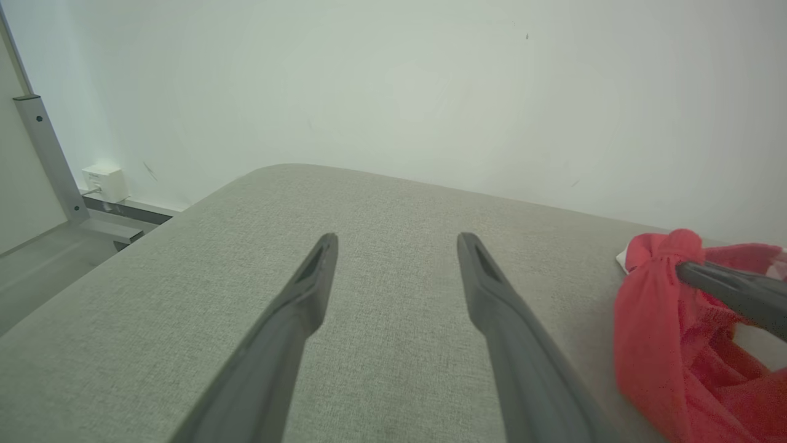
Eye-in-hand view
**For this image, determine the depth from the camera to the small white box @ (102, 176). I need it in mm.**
Around 744 mm

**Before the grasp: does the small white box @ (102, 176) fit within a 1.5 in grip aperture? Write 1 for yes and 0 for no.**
0

